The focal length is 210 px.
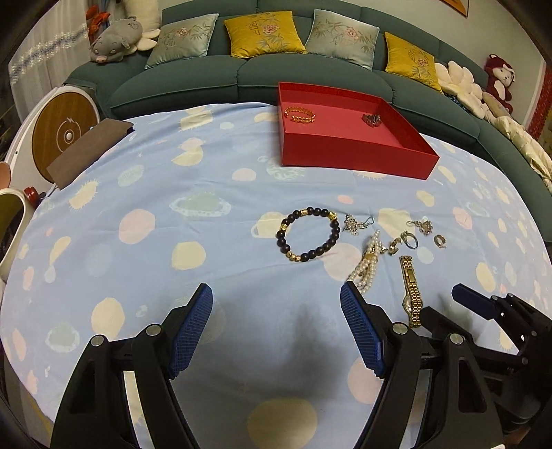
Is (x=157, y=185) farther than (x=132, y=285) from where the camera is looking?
Yes

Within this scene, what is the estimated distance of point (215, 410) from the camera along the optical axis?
11.2cm

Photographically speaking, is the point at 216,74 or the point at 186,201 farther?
the point at 216,74

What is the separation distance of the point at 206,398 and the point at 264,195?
0.207 meters

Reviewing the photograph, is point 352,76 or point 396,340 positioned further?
point 352,76

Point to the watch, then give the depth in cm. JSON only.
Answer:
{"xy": [411, 294], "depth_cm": 17.1}

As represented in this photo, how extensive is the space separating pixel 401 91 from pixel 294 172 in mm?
946

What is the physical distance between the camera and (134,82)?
2.272ft

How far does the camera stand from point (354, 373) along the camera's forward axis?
0.133 meters

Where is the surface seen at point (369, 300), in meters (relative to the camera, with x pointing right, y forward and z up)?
(0.081, 0.170, -0.060)

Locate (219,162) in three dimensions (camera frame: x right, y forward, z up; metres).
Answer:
(-0.076, 0.267, 0.093)

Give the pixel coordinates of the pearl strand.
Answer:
(366, 273)

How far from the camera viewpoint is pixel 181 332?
75mm

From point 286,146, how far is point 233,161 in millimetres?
75

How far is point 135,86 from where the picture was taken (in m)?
0.689

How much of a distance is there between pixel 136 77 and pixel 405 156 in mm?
1263

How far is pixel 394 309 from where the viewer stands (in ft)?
0.540

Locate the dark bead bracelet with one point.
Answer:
(309, 238)

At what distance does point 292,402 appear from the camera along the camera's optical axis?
0.394 feet

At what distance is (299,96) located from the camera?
0.386 m
